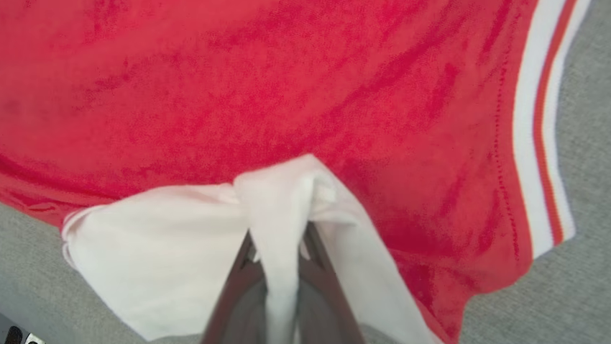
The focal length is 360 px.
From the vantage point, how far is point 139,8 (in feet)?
0.455

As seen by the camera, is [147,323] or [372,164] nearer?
[147,323]

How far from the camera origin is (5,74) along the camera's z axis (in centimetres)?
14.2

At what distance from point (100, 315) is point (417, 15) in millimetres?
190

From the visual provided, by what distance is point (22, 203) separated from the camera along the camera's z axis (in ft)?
0.477

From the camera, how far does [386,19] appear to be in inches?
5.29

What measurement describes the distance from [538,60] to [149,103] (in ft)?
0.487

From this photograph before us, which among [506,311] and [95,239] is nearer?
[95,239]

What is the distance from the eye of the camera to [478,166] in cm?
13.7

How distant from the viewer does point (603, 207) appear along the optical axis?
0.449 ft

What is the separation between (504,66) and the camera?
13.5cm

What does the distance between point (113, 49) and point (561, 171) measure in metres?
0.180

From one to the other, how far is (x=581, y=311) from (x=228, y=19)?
17.4 cm

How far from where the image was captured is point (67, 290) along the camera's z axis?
6.30 inches

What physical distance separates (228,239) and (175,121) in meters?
0.063

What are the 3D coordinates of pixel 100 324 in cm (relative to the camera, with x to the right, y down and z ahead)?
(-10.1, 7.6, 16.1)

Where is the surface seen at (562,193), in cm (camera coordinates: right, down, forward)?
(9.2, 0.8, 13.6)

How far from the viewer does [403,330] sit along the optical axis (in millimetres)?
122

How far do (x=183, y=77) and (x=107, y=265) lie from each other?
3.09 inches

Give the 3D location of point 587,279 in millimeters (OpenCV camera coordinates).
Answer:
(104, 40, 139)

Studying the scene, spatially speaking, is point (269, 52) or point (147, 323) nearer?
point (147, 323)
